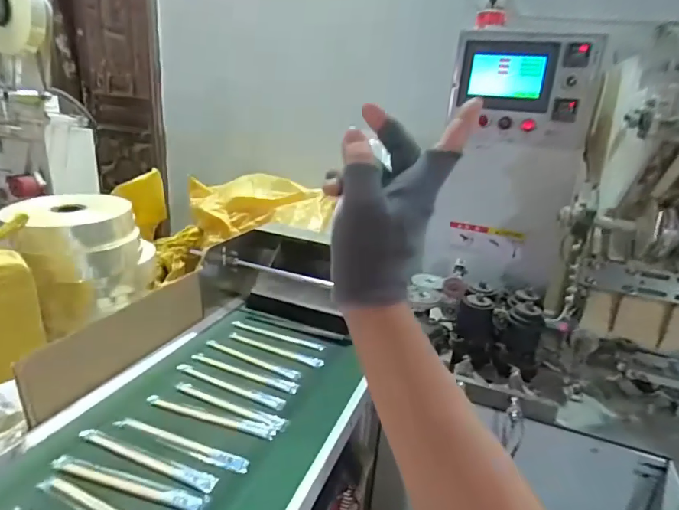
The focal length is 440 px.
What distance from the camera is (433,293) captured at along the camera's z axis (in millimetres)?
920

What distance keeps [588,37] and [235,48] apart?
6.528 feet

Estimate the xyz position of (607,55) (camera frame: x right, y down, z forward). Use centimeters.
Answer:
(101.9, -75.7, 166.0)

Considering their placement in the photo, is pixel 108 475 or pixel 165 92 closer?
pixel 108 475

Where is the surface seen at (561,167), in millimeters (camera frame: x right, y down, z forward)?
(497, -196, 978)

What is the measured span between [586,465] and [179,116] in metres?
2.567

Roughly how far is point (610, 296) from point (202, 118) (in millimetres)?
2382

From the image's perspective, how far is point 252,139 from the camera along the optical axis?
102.92 inches

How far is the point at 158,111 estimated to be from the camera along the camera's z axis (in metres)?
2.561

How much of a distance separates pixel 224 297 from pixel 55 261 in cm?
72.3

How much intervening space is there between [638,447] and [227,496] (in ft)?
2.160

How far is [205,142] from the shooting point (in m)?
2.652

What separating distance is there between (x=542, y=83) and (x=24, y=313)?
137.5cm

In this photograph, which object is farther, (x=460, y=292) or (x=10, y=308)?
(x=10, y=308)

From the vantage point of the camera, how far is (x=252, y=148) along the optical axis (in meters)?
2.634

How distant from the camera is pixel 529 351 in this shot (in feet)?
2.822

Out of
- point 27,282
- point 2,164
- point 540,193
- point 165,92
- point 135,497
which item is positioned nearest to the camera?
point 135,497

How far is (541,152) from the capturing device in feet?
3.225

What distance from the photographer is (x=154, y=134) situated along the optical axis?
266.8cm

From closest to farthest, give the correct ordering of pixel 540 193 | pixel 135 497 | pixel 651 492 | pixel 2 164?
pixel 135 497 → pixel 651 492 → pixel 540 193 → pixel 2 164

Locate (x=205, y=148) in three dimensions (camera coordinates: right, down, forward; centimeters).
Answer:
(-82.0, -65.1, 266.7)

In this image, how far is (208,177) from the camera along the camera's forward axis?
2.732 metres

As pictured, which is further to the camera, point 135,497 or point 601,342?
point 601,342
